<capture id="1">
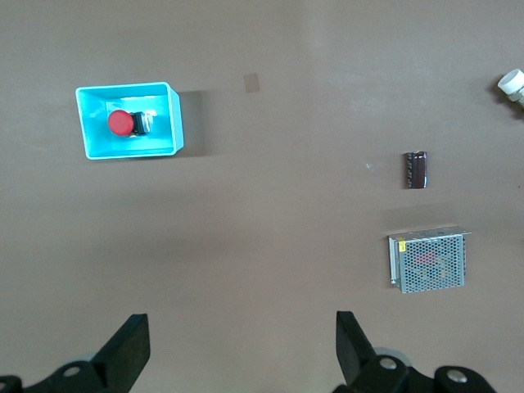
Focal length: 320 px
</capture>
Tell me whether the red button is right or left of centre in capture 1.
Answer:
left
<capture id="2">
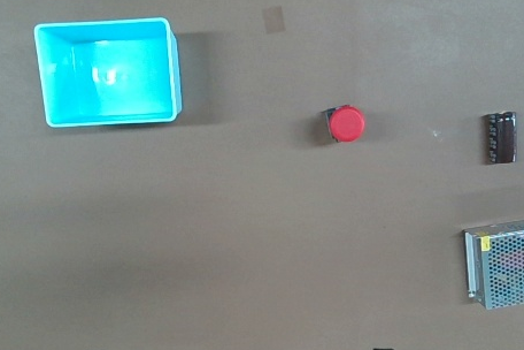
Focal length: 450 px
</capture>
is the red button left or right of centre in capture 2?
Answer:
right
